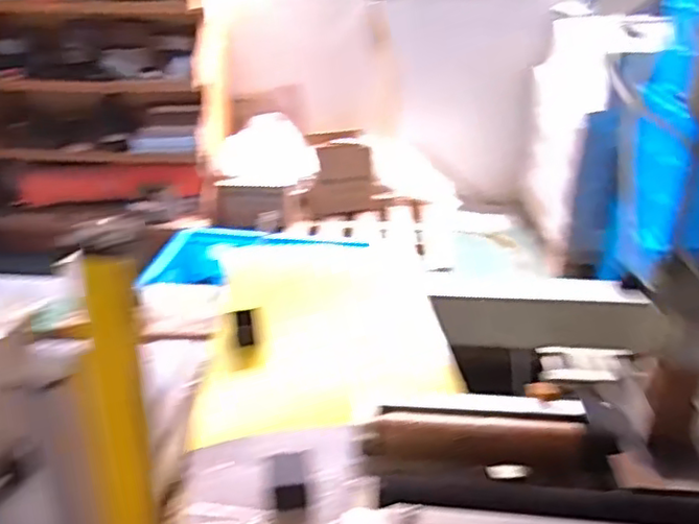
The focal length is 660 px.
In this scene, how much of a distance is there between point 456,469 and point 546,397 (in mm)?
133

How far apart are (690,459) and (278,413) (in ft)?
1.66

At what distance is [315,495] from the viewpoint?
674 millimetres

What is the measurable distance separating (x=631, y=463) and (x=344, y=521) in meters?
0.28

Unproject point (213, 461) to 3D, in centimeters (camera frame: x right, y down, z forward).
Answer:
(-15.4, 22.6, 73.3)

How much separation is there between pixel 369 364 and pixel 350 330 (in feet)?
0.27

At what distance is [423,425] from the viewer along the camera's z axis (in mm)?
711

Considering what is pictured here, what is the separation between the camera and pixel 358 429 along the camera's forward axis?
0.71 meters

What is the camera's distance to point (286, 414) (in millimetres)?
900

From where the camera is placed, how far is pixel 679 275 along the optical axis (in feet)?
1.85

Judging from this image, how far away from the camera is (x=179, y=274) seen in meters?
2.52

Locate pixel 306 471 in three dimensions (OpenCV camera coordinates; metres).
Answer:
(-0.046, 0.220, 0.686)

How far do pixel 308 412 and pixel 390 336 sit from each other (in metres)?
0.16

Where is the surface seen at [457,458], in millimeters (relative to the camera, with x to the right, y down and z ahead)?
(115, 216, 721)

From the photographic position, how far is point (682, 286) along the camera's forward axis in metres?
0.57

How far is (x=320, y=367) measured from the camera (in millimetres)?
927

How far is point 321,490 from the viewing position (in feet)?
2.21
